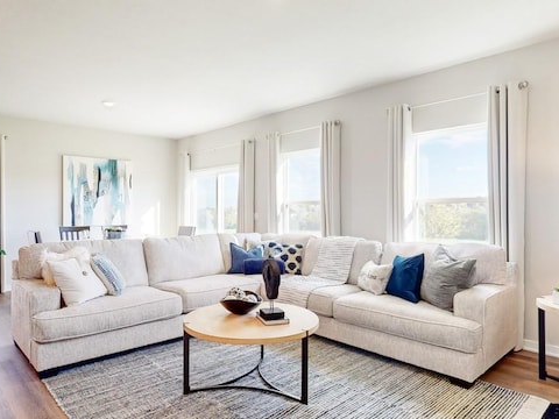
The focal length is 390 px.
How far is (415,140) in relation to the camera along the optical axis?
164 inches

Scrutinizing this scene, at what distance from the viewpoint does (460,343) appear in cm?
260

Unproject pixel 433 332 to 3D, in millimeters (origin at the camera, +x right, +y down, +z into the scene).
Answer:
(1056, 845, 2704)

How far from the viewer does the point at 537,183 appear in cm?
334

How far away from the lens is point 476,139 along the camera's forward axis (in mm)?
3761

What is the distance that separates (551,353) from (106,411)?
3.41 meters

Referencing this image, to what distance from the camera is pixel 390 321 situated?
2912 millimetres

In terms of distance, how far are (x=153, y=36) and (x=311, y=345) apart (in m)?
2.91

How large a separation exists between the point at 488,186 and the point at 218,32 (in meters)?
2.68

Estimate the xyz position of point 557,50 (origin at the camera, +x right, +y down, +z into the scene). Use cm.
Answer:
(226, -130, 326)

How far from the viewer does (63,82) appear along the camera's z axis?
4087 mm

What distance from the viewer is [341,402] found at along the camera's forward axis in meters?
2.40

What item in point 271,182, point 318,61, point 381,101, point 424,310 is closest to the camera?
point 424,310

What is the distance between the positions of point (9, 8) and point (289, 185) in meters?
3.68

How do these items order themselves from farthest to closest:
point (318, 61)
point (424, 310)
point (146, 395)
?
point (318, 61), point (424, 310), point (146, 395)

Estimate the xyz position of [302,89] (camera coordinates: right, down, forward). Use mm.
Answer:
(258, -1401, 4505)

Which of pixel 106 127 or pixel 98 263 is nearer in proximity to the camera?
pixel 98 263

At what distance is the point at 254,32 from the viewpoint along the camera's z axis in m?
3.05

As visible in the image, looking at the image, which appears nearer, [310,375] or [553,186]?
[310,375]

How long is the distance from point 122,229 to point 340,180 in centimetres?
327

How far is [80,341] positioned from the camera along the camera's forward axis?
277 cm

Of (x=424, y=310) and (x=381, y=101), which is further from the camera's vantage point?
(x=381, y=101)

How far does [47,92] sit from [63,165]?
6.12 ft
